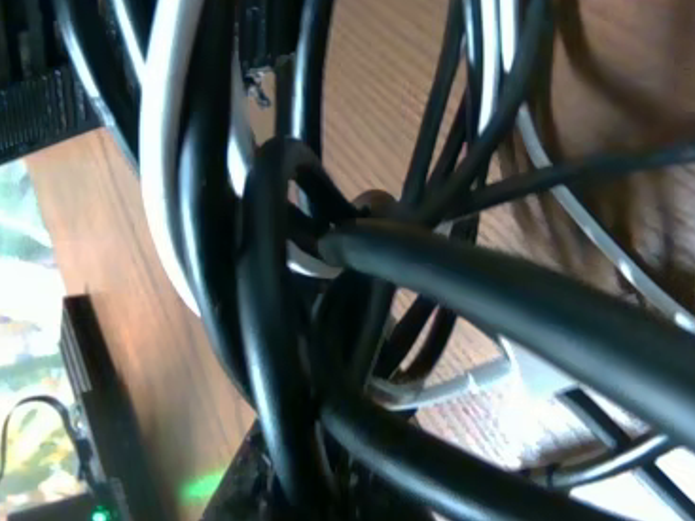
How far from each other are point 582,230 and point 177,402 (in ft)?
0.929

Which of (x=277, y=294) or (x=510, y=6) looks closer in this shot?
(x=277, y=294)

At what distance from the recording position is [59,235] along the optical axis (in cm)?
59.7

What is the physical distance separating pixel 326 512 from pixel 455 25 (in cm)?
11.9

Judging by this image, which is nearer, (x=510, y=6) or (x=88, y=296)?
(x=510, y=6)

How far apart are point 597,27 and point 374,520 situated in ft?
0.352

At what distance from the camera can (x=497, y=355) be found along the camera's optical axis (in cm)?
16.3

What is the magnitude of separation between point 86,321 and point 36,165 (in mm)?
273

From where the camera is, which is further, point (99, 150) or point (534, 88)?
point (99, 150)

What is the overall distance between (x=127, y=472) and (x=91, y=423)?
4.8cm

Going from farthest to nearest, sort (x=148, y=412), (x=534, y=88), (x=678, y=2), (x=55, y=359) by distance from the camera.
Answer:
(x=55, y=359) → (x=148, y=412) → (x=534, y=88) → (x=678, y=2)

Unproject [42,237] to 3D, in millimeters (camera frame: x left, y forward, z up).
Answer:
(460, 894, 34)

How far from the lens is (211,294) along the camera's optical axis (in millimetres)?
71

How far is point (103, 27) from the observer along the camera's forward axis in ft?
0.222

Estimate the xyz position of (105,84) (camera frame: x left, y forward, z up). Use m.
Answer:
(0.029, 0.071, 0.021)

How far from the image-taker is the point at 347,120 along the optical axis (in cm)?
19.7

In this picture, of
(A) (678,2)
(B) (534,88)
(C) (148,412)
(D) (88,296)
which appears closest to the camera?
(A) (678,2)

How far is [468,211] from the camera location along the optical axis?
12.9 centimetres

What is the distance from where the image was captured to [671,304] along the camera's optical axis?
0.121 metres

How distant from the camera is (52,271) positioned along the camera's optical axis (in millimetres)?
939

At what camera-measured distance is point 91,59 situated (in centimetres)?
6.9

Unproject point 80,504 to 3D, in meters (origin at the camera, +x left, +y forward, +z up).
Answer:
(0.172, 0.388, -0.157)

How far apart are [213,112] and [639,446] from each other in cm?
10.5
